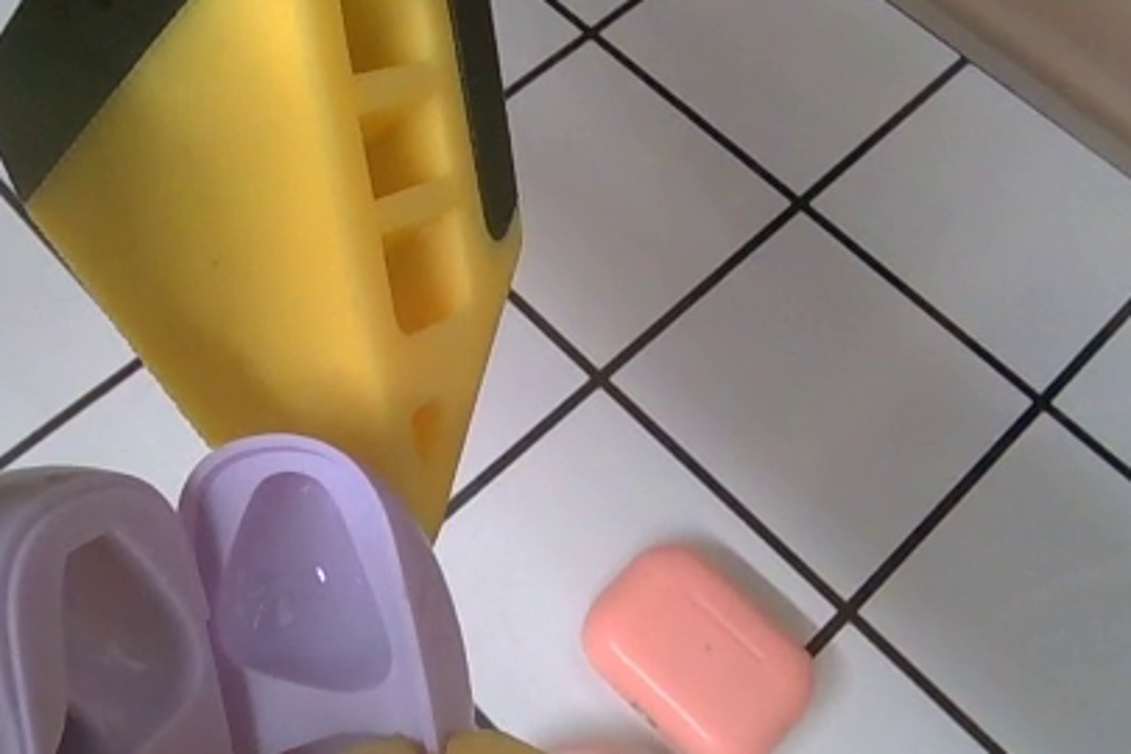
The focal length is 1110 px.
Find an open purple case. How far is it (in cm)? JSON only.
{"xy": [76, 679], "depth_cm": 8.3}
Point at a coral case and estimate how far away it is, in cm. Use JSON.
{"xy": [705, 652], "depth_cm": 29.2}
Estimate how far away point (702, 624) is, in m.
0.295
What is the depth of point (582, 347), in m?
0.352
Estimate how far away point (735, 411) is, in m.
0.344
